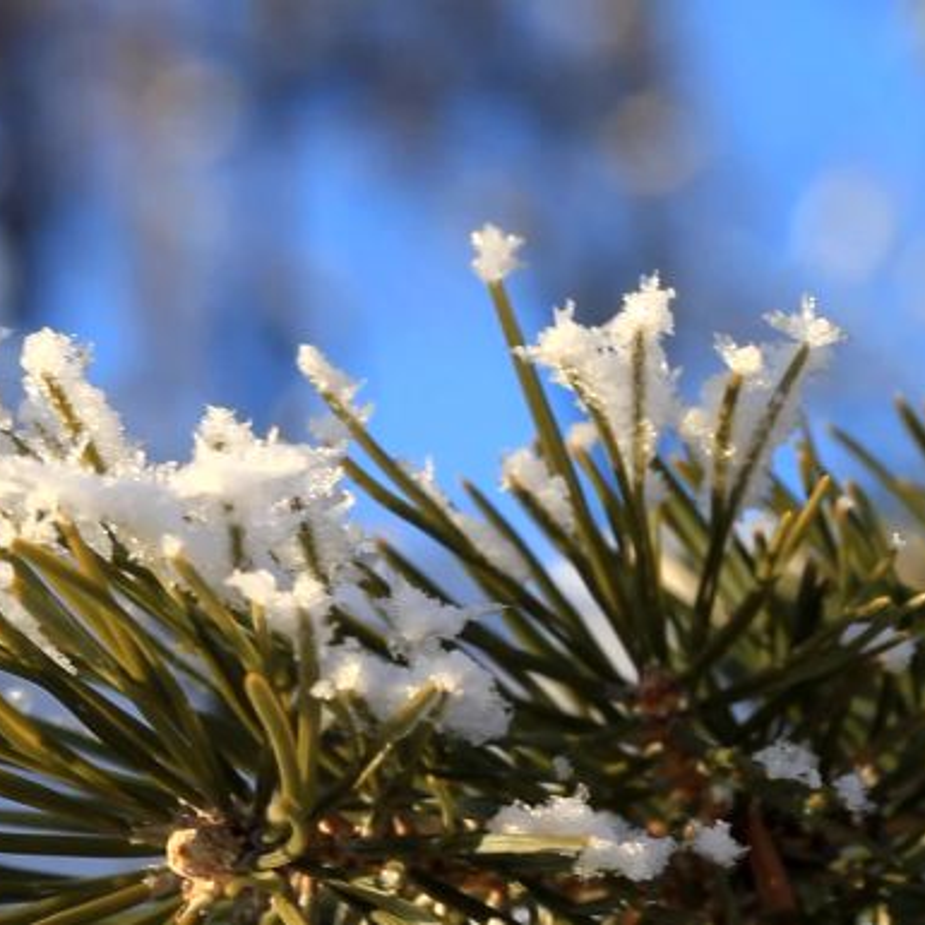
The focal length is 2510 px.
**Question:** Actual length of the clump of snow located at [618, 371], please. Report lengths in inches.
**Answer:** 0.6 inches end to end.

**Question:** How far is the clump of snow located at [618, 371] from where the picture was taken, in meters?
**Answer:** Looks like 0.186 meters.

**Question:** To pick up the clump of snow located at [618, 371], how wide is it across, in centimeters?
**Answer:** Close to 0.8 centimeters.

